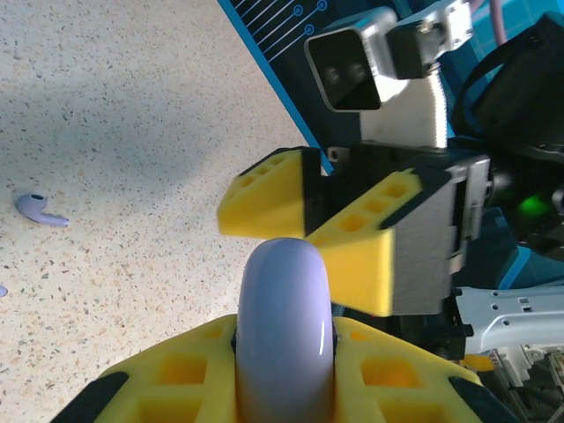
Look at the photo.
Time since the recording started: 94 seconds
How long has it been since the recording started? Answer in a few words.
94 seconds

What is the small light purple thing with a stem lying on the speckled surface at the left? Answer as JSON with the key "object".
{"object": "earbud"}

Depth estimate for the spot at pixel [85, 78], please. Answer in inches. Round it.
12

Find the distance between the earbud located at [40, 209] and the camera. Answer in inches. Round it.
9

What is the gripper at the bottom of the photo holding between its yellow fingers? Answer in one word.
Case

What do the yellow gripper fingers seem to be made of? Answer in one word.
Plastic

